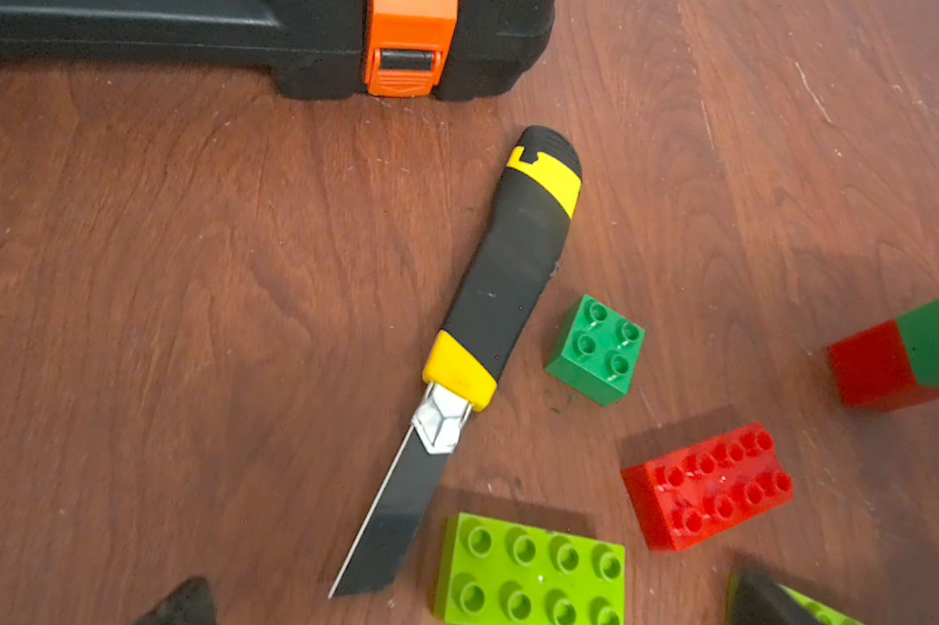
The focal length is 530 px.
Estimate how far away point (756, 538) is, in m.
0.229
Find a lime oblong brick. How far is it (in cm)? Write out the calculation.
Pixel: (530, 582)
Edges: (441, 566), (625, 599)
Size in the image = sqrt((625 - 441)^2 + (599 - 566)^2) = 187 px
Real size: about 6.6 cm
Depth = focal length * real size / size in the image = 530 * 6.6 / 187 = 18.7 cm
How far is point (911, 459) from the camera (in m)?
0.268
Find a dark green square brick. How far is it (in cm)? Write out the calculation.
Pixel: (597, 348)
Edges: (575, 390), (620, 316)
Size in the image = sqrt((620 - 575)^2 + (390 - 316)^2) = 87 px
Real size: about 3.6 cm
Depth = focal length * real size / size in the image = 530 * 3.6 / 87 = 21.9 cm
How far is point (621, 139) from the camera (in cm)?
30.2
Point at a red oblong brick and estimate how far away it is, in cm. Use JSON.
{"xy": [705, 485], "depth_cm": 21.2}
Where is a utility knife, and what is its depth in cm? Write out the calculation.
Pixel: (495, 296)
Edges: (377, 590), (563, 136)
Size in the image = sqrt((563 - 377)^2 + (590 - 136)^2) = 491 px
Real size: about 20.5 cm
Depth = focal length * real size / size in the image = 530 * 20.5 / 491 = 22.1 cm
